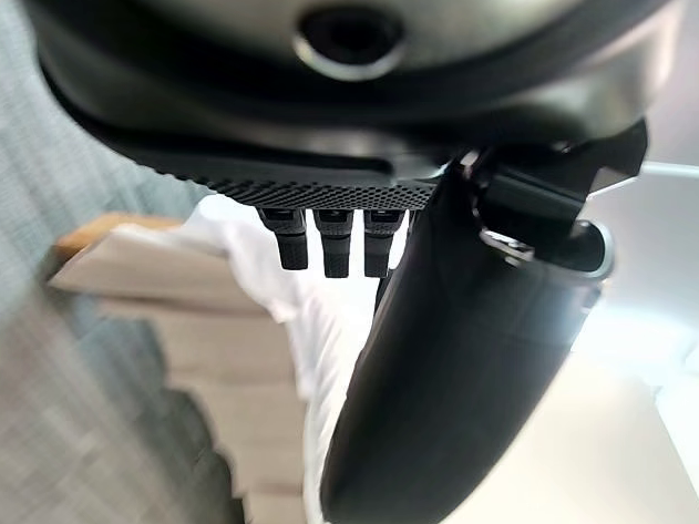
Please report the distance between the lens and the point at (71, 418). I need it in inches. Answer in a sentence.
The depth of the point at (71, 418) is 30.9 inches.
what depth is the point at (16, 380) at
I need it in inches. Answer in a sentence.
The z-distance from the camera to the point at (16, 380) is 26.2 inches.
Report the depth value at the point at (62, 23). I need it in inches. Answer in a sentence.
The distance between the camera and the point at (62, 23) comes out to 1.8 inches.
